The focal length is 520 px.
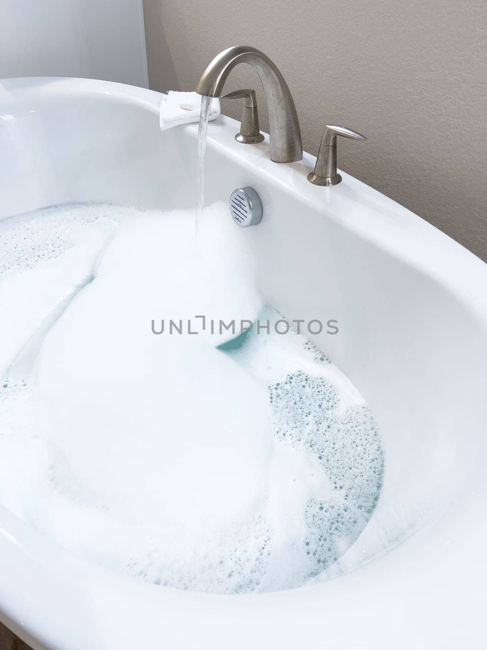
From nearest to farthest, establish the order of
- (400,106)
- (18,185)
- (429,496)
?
(429,496) → (400,106) → (18,185)

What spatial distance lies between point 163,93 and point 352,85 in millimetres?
956

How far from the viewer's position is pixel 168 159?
1.36 metres

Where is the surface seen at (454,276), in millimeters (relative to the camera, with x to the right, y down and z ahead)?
(313, -72, 776)

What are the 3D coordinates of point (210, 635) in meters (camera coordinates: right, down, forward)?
(-0.03, 0.25, 0.42)

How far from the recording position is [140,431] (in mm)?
962

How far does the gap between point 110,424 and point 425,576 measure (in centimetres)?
65

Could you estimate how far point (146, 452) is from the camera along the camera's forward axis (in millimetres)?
926

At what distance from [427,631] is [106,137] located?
139 centimetres

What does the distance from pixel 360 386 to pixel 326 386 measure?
2.9 inches

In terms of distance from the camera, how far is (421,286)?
823mm

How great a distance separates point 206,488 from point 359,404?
35 centimetres

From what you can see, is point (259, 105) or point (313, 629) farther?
point (259, 105)

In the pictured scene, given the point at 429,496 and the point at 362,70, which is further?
the point at 362,70

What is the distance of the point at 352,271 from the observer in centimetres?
96

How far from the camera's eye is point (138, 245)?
1.38 meters

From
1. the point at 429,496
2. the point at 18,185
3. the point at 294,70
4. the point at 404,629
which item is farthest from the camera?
the point at 18,185

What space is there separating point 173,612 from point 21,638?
14cm

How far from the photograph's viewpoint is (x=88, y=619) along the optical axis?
0.43m

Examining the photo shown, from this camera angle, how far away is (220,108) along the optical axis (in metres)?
1.29

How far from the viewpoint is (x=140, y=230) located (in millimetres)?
1428

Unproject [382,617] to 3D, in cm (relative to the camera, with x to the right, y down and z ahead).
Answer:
(11, 24, 43)

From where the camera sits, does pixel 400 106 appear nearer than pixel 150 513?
No
